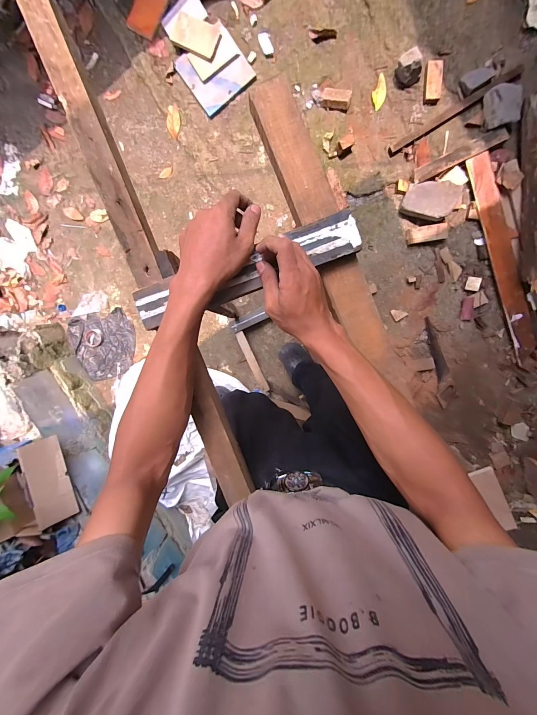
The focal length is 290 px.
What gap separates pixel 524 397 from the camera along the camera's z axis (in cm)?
135.5

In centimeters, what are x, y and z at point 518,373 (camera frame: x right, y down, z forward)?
(114.2, 7.4, 132.3)

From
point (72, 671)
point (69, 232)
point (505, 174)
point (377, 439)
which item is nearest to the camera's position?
point (72, 671)

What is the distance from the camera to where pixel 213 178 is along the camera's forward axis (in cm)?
127.5

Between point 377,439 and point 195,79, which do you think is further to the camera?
point 195,79

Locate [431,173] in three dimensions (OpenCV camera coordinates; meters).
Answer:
(0.660, -0.748, 1.174)

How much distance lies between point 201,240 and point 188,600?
1.144 ft

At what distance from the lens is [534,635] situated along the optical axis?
0.192 metres

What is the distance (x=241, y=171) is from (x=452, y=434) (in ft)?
5.127

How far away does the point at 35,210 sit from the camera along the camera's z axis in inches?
54.05

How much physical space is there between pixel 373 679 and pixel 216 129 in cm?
160.4

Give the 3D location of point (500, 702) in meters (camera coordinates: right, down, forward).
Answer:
(0.138, 0.206, 0.172)

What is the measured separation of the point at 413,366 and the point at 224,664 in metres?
1.389

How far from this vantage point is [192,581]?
0.260 metres

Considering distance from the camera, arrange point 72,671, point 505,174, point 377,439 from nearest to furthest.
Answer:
point 72,671
point 377,439
point 505,174

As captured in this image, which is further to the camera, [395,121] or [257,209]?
[395,121]

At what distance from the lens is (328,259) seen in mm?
387

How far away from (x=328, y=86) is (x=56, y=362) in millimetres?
1678

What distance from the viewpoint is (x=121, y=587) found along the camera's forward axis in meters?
0.235

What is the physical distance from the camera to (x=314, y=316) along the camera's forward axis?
35.2 cm

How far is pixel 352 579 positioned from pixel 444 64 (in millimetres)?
1690

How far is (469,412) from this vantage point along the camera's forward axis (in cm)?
138.2

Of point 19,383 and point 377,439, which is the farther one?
point 19,383
